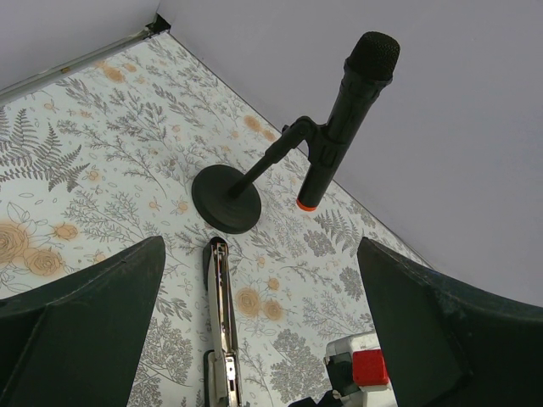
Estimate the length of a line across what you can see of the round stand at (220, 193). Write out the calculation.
True size ~ 11.1 cm
Edge pixels: (200, 171), (251, 227)
Apparent size = sqrt((251 - 200)**2 + (227 - 171)**2) = 76 px
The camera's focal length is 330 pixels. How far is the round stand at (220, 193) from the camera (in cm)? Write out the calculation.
Distance from the camera = focal length * true size / apparent size = 330 * 11.1 / 76 = 48.2 cm
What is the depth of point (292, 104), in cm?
67.0
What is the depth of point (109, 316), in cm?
9.8
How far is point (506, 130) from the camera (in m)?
0.573
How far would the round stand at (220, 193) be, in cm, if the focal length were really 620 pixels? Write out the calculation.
Distance from the camera = focal length * true size / apparent size = 620 * 11.1 / 76 = 90.6 cm
